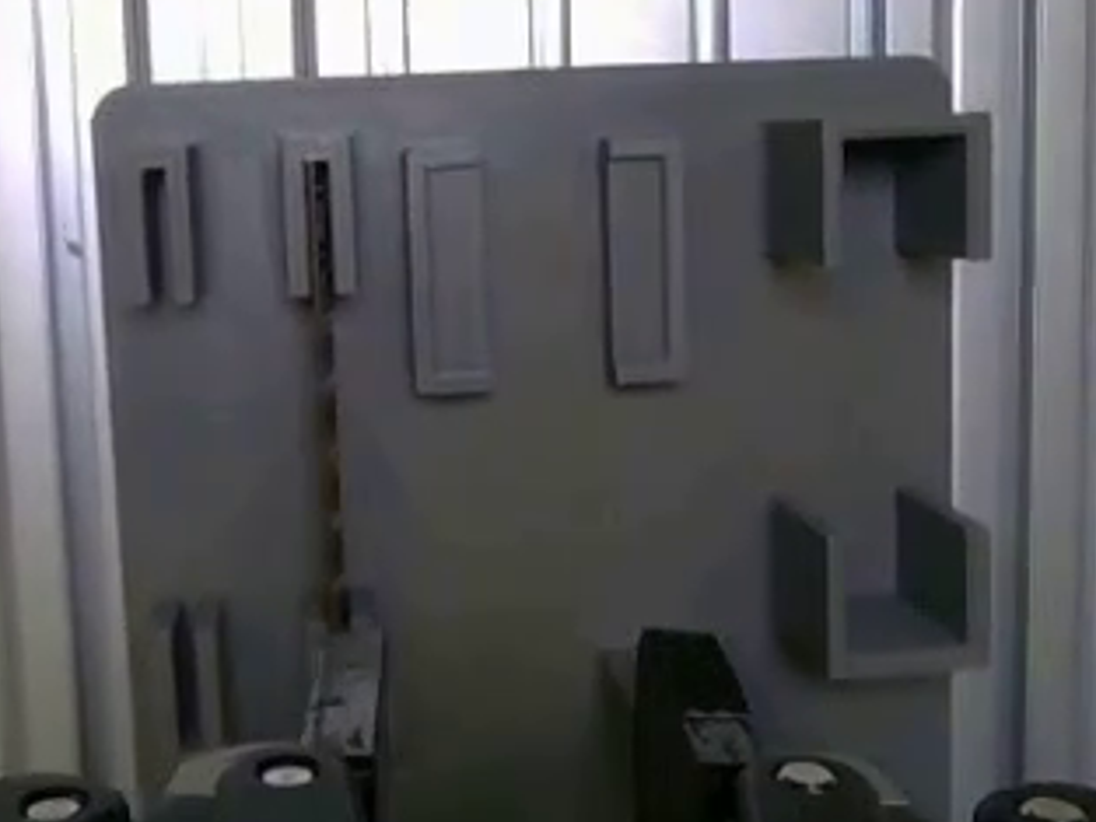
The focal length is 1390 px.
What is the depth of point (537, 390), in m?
0.335
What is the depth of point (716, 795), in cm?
12.0
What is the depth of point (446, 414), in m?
0.334
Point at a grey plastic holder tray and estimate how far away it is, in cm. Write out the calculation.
Pixel: (639, 302)
Endpoints: (121, 515), (943, 482)
Span in the image = √((943 − 121)² + (515 − 482)²) = 823 px
Real span ≈ 20.4 cm
Depth = focal length × real span / span in the image = 1390 × 20.4 / 823 = 34.5 cm
